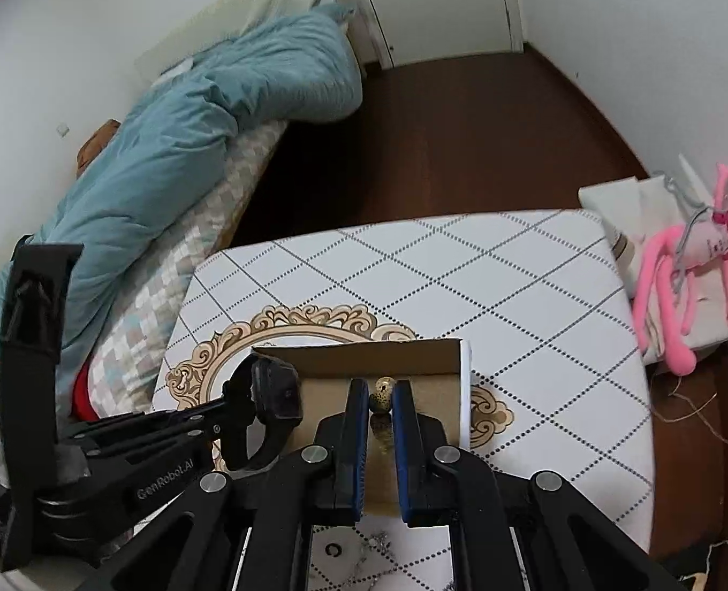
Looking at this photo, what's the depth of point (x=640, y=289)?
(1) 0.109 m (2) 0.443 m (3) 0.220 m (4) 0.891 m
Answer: (2) 0.443 m
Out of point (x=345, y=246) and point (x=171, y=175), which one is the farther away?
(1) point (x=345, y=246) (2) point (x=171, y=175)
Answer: (2) point (x=171, y=175)
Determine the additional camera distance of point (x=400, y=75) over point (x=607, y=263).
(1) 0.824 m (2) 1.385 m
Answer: (2) 1.385 m
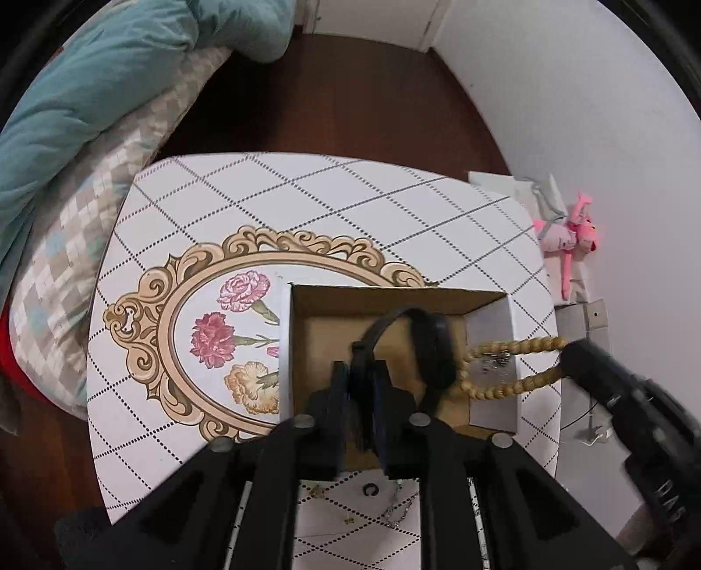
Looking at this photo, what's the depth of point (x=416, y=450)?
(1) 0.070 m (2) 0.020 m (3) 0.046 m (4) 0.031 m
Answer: (1) 0.070 m
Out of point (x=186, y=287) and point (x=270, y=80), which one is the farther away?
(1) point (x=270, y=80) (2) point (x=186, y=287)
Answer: (1) point (x=270, y=80)
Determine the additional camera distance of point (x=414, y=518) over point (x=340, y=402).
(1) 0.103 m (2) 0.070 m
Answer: (1) 0.103 m
